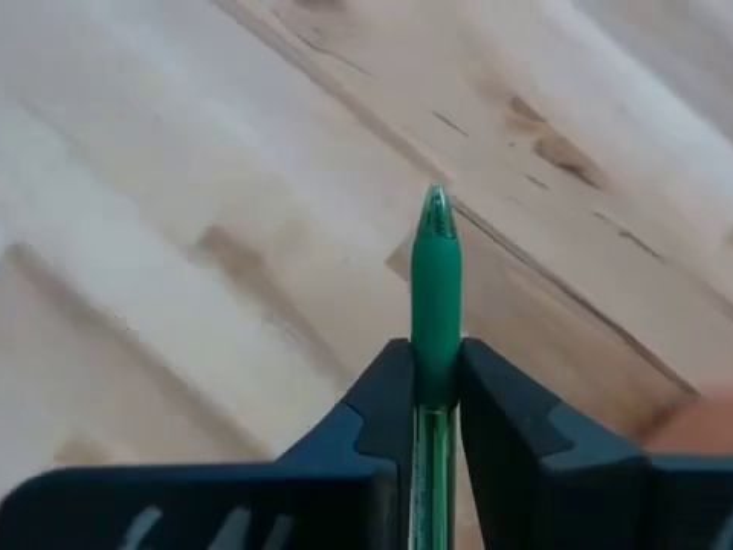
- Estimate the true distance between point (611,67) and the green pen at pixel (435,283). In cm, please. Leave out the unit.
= 15.7
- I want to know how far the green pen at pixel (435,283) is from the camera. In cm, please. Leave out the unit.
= 9.5
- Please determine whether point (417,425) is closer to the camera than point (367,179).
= yes
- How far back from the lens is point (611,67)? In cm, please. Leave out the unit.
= 19.5
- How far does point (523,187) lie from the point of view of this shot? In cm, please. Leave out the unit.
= 19.6
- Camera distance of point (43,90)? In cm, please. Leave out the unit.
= 20.3
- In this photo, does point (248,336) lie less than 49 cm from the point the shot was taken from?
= yes
